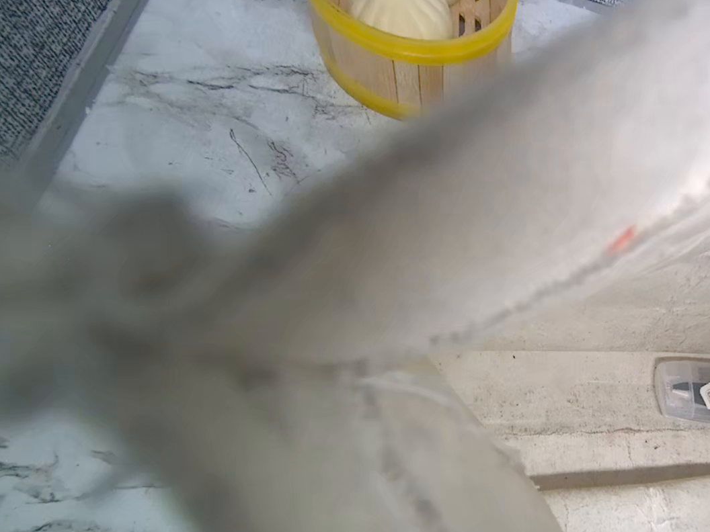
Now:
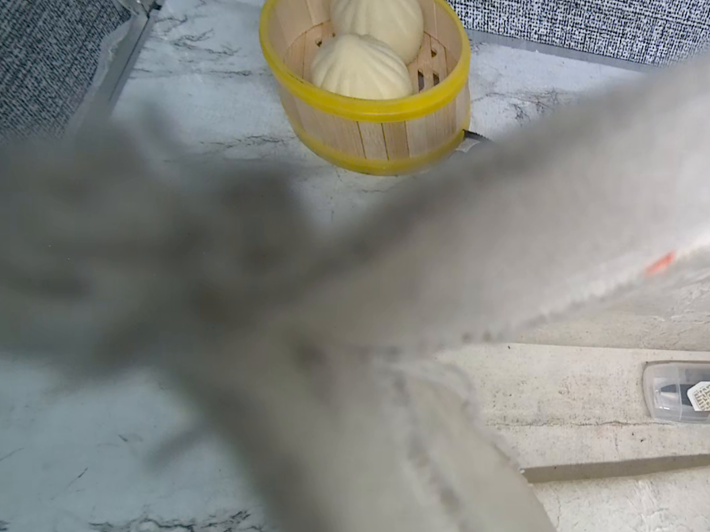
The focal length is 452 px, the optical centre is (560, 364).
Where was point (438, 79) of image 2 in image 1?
[479, 25]
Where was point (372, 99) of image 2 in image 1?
[410, 37]
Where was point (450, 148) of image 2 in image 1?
hidden
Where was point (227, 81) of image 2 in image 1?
[258, 4]
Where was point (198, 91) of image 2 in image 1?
[227, 10]
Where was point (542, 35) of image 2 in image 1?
out of view
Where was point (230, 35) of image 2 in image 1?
out of view
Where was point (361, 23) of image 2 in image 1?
out of view
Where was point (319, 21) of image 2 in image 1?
out of view
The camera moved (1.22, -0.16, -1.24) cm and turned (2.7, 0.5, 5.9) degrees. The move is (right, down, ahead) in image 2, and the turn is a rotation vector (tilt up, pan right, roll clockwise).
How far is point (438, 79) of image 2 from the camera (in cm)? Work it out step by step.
Match in image 1: (479, 25)
Lens distortion: small, but non-square pixels can throw off triangulation
Depth ~ 41.1 cm
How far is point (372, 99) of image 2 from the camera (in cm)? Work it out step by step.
Match in image 1: (410, 37)
Lens distortion: small, but non-square pixels can throw off triangulation
Depth ~ 34.5 cm
